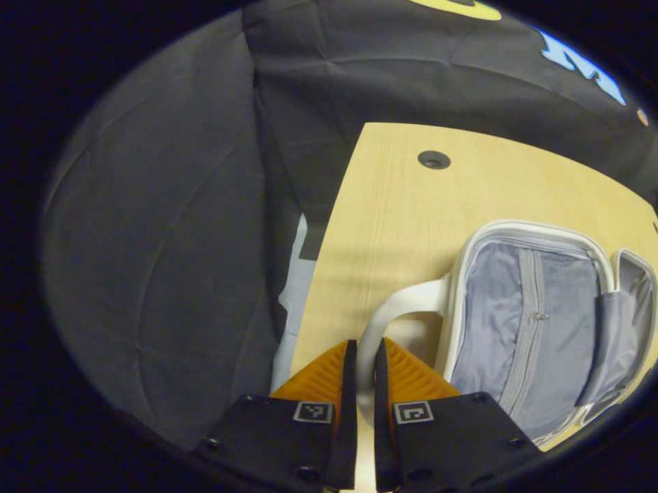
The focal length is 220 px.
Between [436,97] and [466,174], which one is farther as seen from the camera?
[436,97]

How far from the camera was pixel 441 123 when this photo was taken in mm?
533

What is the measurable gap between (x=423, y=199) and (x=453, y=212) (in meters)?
0.053

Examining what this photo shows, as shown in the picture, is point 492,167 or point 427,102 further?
point 427,102

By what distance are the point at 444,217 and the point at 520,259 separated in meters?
0.131

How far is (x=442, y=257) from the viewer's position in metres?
0.251

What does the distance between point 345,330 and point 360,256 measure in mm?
109

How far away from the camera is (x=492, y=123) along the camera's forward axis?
44.9 cm

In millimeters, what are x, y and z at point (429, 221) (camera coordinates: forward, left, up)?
(284, -141, 42)

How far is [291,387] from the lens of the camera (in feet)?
0.283

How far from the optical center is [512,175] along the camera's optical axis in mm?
293

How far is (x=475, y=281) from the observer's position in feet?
0.601

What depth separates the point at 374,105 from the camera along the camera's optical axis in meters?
0.568

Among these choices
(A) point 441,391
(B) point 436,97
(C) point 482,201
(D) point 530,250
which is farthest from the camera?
(B) point 436,97

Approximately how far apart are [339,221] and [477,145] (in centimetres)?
37.4

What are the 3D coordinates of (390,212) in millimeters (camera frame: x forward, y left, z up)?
(308, -88, 58)

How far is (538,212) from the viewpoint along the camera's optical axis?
0.796ft

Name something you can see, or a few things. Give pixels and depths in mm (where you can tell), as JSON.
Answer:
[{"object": "pale strip", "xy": [294, 295]}, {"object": "light wooden bench", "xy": [407, 213], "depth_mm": 299}, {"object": "suitcase", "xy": [531, 322], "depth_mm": 145}]
